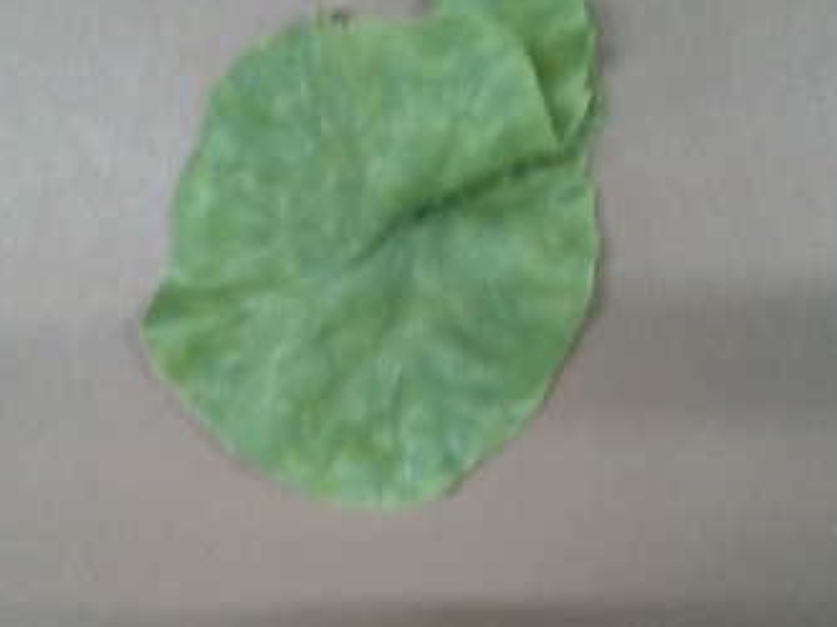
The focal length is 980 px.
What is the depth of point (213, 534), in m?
0.257
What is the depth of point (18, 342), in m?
0.253
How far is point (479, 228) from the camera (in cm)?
22.7
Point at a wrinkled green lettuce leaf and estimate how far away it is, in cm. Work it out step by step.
Position in the image: (367, 312)
Opposite edges: (211, 92), (595, 227)
Apparent size = √((595 − 211)² + (227 − 92)²) = 407 px
Physical size ≈ 9.6 cm
Depth = focal length × physical size ÷ apparent size = 980 × 9.6 ÷ 407 = 23.1 cm
